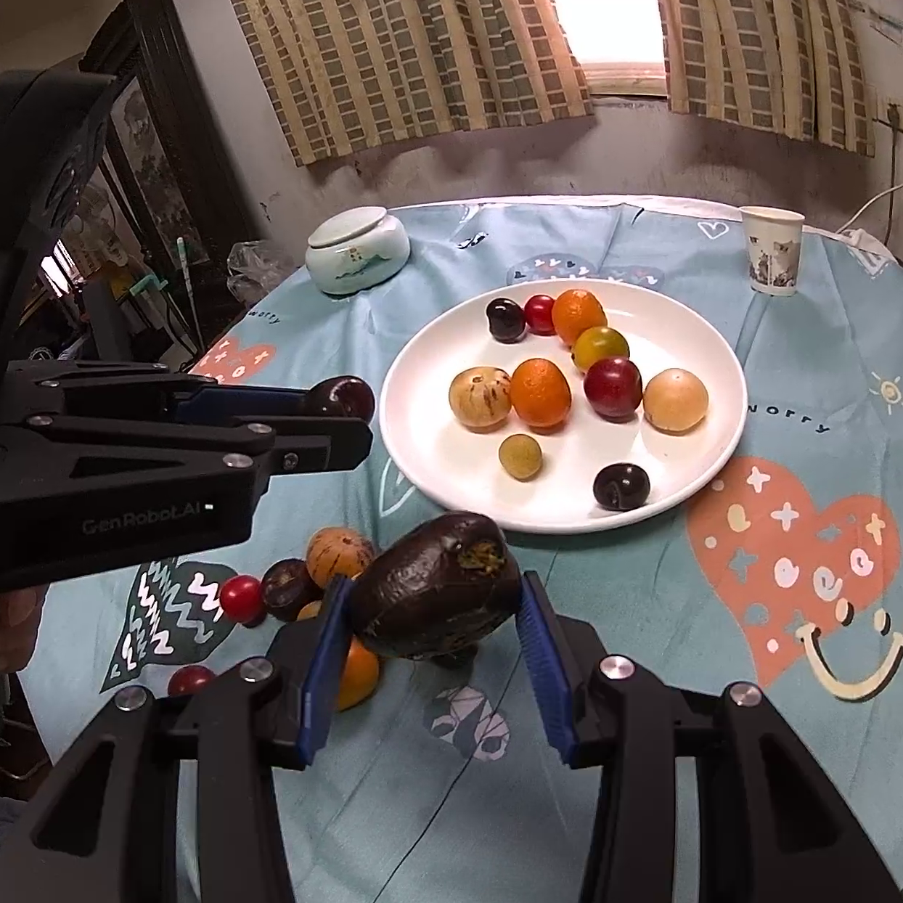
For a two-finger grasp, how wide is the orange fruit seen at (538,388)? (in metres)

Roughly 0.038 m

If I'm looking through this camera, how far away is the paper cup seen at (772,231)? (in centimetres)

Roughly 27.8 cm

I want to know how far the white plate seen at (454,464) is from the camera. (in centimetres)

Roughly 29.1 cm

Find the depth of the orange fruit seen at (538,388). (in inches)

Roughly 10.6 in

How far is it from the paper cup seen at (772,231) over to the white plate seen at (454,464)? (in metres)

Roughly 0.367 m

